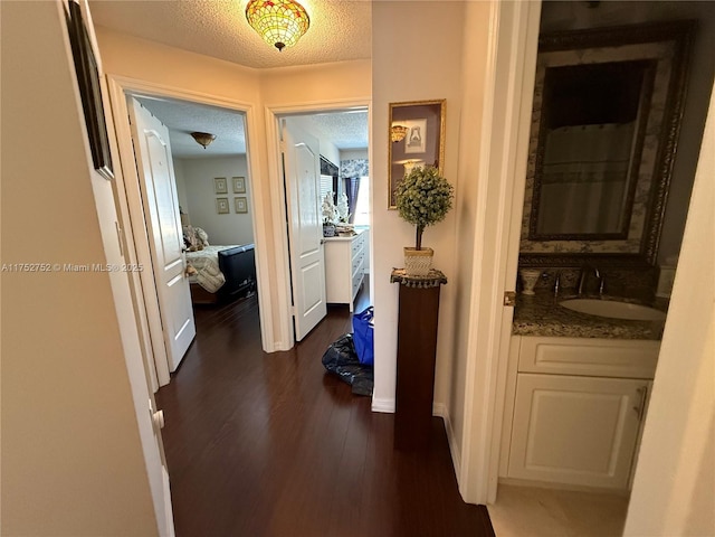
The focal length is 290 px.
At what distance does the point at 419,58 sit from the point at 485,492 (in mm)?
2053

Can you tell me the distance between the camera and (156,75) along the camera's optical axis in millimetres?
1890

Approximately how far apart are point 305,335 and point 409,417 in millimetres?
1610

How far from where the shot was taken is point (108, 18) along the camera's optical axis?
164 centimetres

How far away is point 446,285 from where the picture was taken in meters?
1.68

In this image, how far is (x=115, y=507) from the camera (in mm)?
728

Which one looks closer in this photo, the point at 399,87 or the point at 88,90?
the point at 88,90

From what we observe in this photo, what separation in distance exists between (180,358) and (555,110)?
10.1 ft

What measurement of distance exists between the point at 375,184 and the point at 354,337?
4.00 feet

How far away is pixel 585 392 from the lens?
3.85 ft

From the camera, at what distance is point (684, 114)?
4.31 feet

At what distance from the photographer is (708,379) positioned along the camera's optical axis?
1.14 ft

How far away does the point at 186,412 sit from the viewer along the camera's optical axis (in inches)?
75.0

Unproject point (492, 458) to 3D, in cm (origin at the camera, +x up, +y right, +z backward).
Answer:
(-80, 57, -125)

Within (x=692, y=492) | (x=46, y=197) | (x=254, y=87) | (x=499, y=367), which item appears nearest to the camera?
(x=692, y=492)

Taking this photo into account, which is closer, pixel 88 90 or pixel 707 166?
pixel 707 166

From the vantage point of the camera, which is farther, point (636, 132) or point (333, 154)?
point (333, 154)

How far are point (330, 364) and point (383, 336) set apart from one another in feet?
2.38

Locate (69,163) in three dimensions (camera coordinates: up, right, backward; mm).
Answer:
(212, -583, -598)

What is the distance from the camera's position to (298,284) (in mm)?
2715

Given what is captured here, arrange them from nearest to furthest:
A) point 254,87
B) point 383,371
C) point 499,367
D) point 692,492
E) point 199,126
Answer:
point 692,492, point 499,367, point 383,371, point 254,87, point 199,126

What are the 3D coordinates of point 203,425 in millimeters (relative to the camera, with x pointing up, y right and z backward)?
(-948, -928, -1781)

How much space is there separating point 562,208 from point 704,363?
4.47 ft
